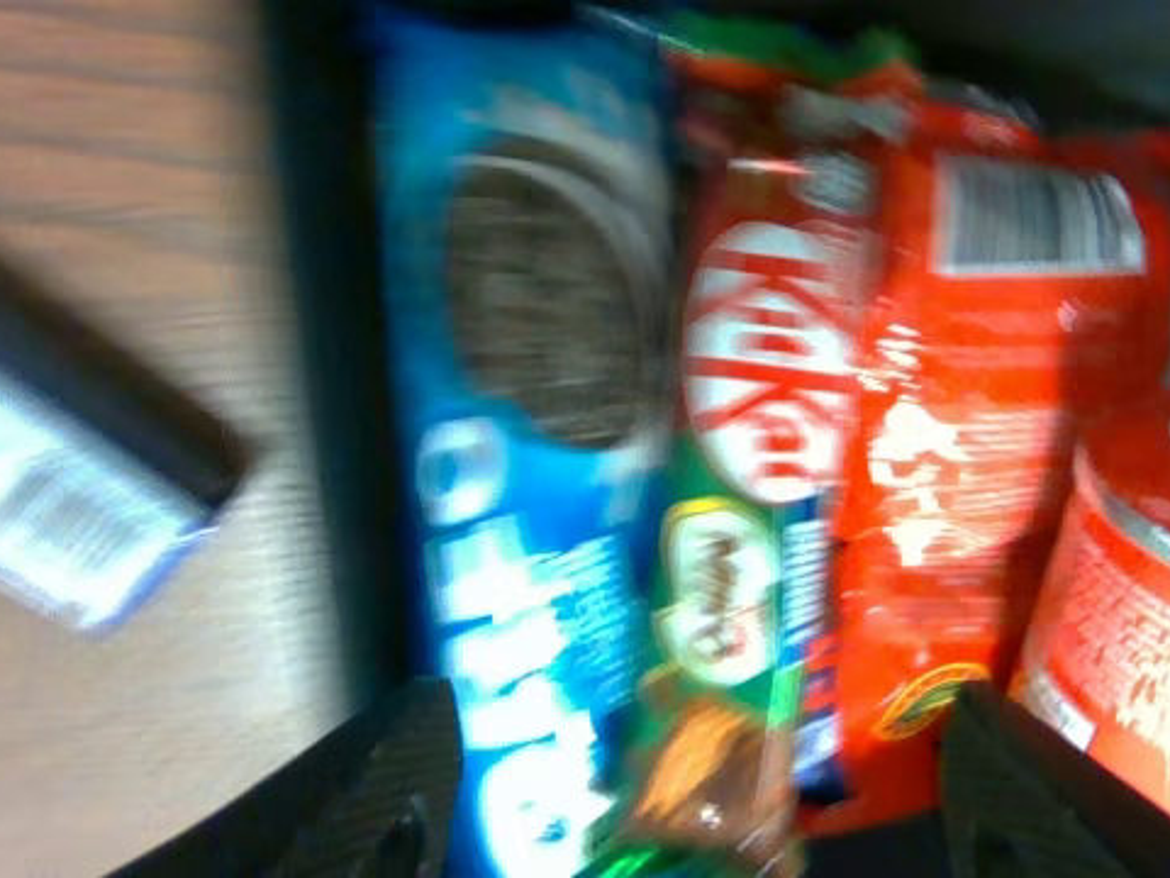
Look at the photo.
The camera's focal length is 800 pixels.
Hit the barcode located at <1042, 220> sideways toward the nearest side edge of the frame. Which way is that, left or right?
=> Right.
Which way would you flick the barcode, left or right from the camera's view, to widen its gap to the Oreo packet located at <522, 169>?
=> Right.
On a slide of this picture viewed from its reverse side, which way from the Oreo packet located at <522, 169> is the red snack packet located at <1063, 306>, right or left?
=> Left.
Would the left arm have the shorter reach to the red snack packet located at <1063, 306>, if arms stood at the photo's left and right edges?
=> No.
